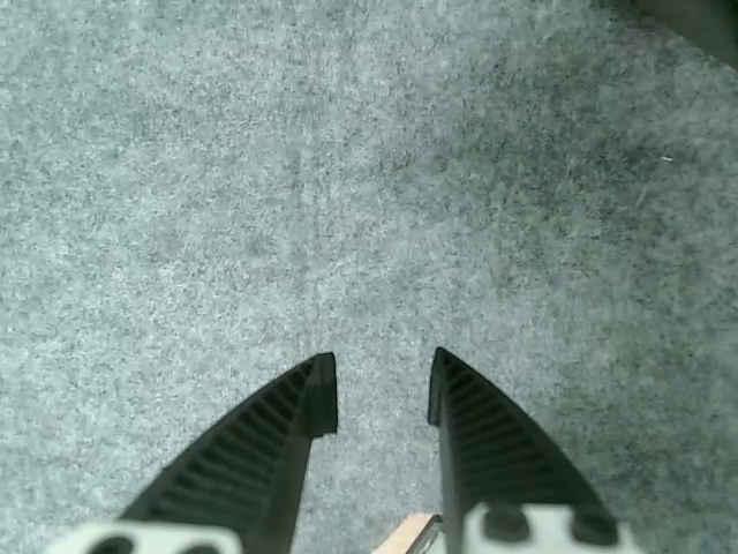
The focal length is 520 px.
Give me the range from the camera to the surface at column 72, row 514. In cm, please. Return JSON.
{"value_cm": 23.8}
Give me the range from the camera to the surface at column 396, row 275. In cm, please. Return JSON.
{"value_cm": 20.6}
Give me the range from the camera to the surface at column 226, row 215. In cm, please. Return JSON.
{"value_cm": 20.9}
